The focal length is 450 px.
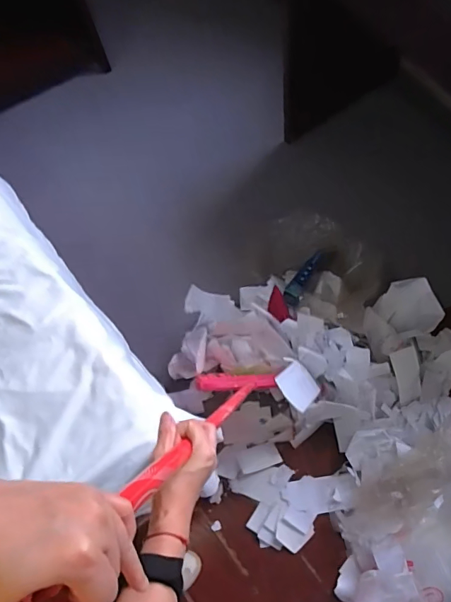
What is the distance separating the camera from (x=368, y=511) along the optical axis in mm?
1082

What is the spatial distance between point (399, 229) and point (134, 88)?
1.261 m

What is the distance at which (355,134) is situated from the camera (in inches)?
68.98

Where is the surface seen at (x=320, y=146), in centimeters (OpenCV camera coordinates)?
(38.7, -57.0, 183.8)

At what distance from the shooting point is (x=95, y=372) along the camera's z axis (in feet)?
3.152

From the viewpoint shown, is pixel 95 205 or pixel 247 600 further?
pixel 95 205

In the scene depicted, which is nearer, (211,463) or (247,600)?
(211,463)

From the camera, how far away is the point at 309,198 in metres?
1.924

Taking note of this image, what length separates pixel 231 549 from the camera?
1.136 m

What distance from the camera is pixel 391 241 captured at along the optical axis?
1.717 metres

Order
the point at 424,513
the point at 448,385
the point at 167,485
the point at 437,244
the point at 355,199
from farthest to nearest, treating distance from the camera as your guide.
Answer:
the point at 355,199, the point at 437,244, the point at 448,385, the point at 424,513, the point at 167,485

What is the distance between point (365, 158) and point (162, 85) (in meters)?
0.938

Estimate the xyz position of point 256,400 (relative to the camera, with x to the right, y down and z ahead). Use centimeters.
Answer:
(10.1, 30.5, 132.9)

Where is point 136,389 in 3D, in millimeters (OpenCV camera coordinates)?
(-175, 191, 954)

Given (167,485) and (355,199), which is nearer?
(167,485)

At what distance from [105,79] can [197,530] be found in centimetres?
183.8

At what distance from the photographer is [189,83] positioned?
2173 millimetres

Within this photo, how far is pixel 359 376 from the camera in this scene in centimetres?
114.7

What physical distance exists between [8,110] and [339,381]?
1.717 metres

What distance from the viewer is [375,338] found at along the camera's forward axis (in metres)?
1.323

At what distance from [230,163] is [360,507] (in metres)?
1.576

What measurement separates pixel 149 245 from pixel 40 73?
0.712m

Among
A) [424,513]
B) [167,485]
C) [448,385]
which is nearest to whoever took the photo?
[167,485]
